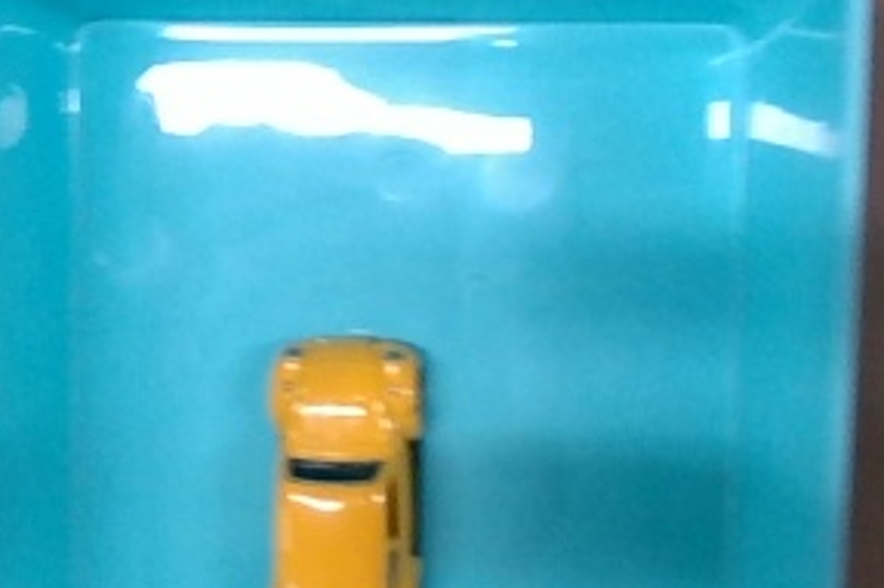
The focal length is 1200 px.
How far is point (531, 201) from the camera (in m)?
0.386
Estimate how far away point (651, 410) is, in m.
0.387
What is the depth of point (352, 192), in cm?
39.1
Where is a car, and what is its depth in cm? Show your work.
Position in the image: (346, 540)
Edges: (275, 501), (417, 501)
Apparent size = 417 - 275 = 142 px
Actual size ≈ 4.4 cm
Depth = focal length × actual size / apparent size = 1200 × 4.4 / 142 = 37.2 cm
